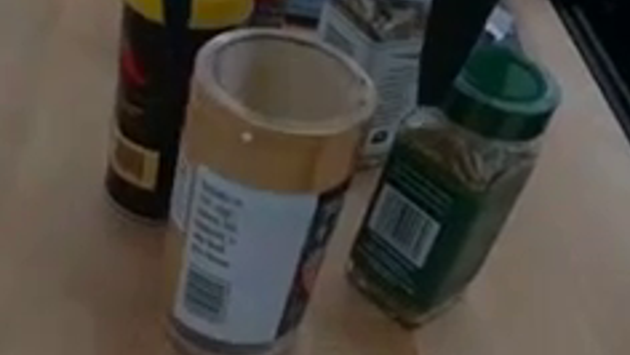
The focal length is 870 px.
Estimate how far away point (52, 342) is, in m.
0.323
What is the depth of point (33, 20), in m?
0.478
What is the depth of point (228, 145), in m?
0.261
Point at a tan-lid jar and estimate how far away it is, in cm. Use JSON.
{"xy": [257, 193], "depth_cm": 26.7}
